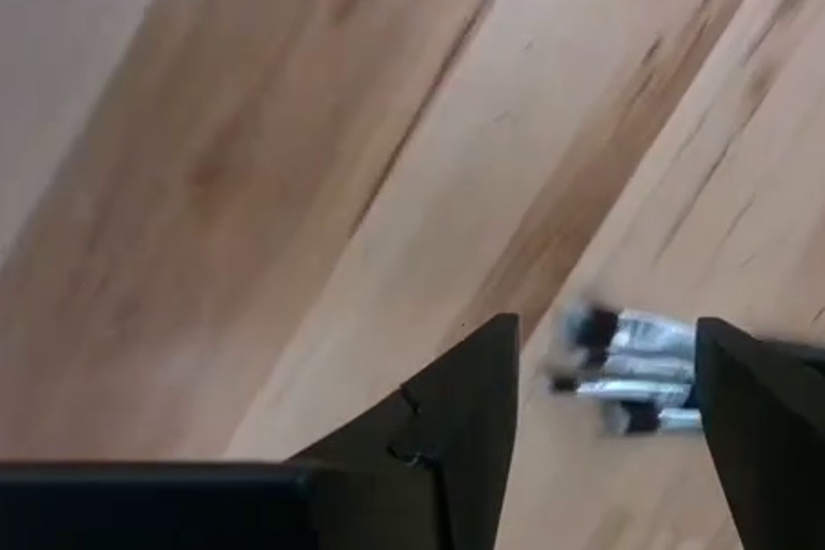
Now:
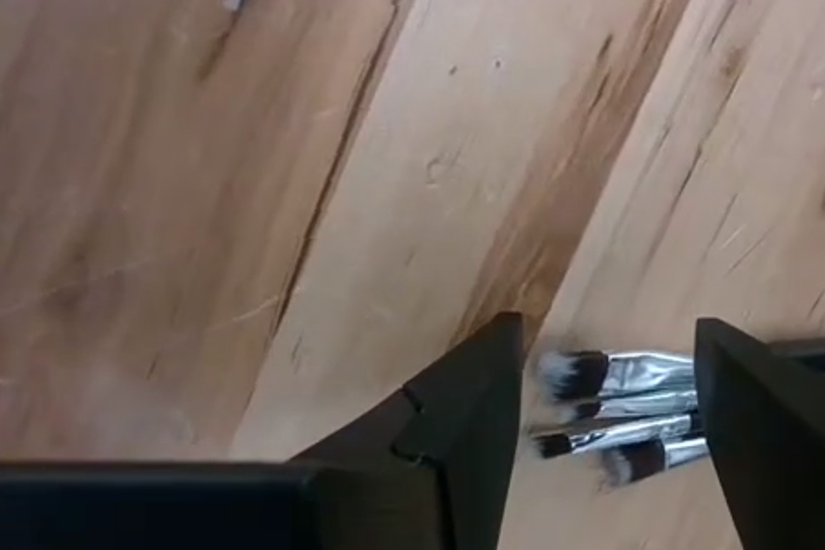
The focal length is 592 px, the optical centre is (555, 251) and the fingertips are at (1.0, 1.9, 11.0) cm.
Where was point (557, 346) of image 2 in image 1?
[580, 296]
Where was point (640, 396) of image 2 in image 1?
[644, 358]
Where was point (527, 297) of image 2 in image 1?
[558, 250]
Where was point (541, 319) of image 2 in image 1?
[568, 272]
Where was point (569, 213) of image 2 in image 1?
[604, 183]
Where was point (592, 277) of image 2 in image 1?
[618, 243]
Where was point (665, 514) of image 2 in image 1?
[656, 483]
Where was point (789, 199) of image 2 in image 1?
[803, 209]
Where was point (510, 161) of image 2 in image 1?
[561, 129]
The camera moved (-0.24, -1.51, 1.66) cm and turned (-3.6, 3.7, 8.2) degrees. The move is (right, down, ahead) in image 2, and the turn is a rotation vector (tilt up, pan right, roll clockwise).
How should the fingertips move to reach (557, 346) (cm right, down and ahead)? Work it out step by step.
Same point in image 1: (580, 296)
Lens distortion: small
Corrected for the turn = (580, 296) rotated by (3.6, -3.7, -8.2) degrees = (545, 258)
Shift in y = 258 - 346 = -88 px
Pixels from centre = 258 - 251 = 7 px
Depth = (focal length * move down - pixels from centre * move ahead) / shift = (592 * (-1.51) - 7 * 1.66) / (-88) = (-893.92 - 11.62) / (-88) = -905.54 / (-88) = 10.3 cm
Right of the camera = (x - centre x) * depth / focal length = (557 - 555) * 10.3 / 592 = 0.0 cm
Down from the camera = (y - centre y) * depth / focal length = (346 - 251) * 10.3 / 592 = 1.7 cm
From the fingertips = (right, down, depth) - fingertips = (0.0, 1.7, 10.3) - (1.0, 1.9, 11.0) = (-1.0, -0.2, -0.7) cm
Is that point where the fingertips would close? yes
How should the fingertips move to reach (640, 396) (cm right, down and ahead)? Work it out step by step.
Same point in image 1: (644, 358)
Lens distortion: small
Corrected for the turn = (644, 358) rotated by (3.6, -3.7, -8.2) degrees = (616, 309)
Shift in y = 309 - 396 = -87 px
Pixels from centre = 309 - 251 = 58 px
Depth = (focal length * move down - pixels from centre * move ahead) / shift = (592 * (-1.51) - 58 * 1.66) / (-87) = (-893.92 - 96.28) / (-87) = -990.2 / (-87) = 11.4 cm
Right of the camera = (x - centre x) * depth / focal length = (640 - 555) * 11.4 / 592 = 1.6 cm
Down from the camera = (y - centre y) * depth / focal length = (396 - 251) * 11.4 / 592 = 2.8 cm
From the fingertips = (right, down, depth) - fingertips = (1.6, 2.8, 11.4) - (1.0, 1.9, 11.0) = (0.6, 0.9, 0.4) cm
Is that point where the fingertips would close? yes
